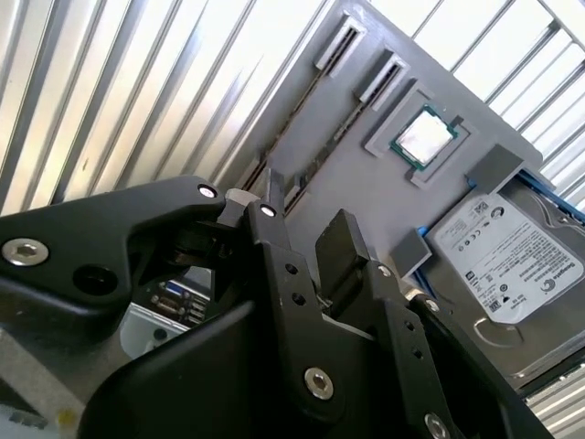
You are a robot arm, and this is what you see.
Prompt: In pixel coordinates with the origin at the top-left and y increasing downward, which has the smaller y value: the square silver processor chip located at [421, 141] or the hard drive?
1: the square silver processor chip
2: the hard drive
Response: 1

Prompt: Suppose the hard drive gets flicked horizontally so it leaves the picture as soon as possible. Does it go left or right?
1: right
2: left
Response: 1

